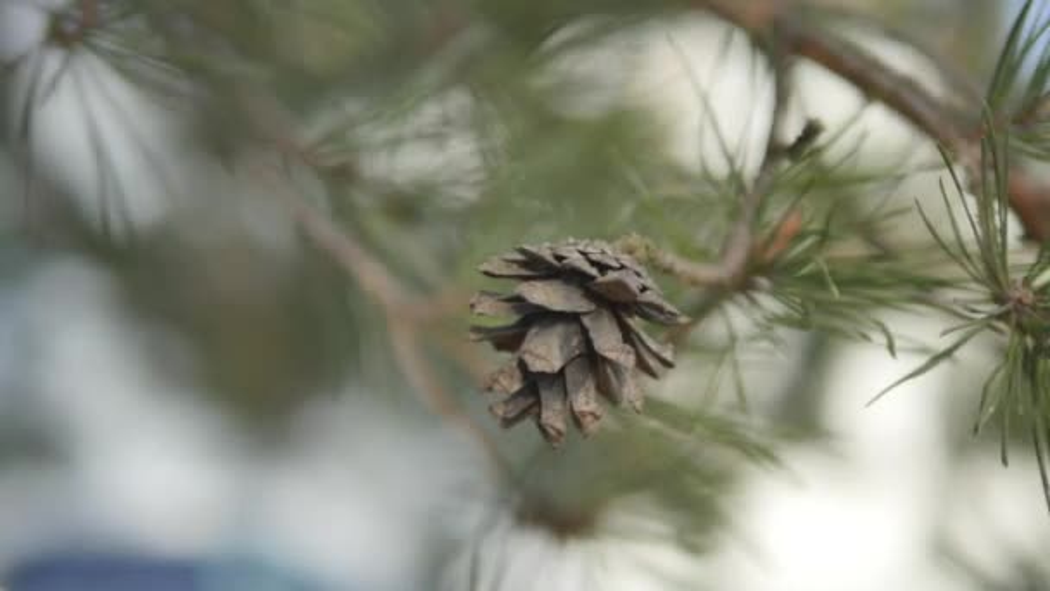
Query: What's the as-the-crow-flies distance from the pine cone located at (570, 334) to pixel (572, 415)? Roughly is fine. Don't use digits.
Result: Sixteen millimetres
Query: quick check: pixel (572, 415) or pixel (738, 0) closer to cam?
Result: Pixel (572, 415)
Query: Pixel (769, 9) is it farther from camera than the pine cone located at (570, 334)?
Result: Yes
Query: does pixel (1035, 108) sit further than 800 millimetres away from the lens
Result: No
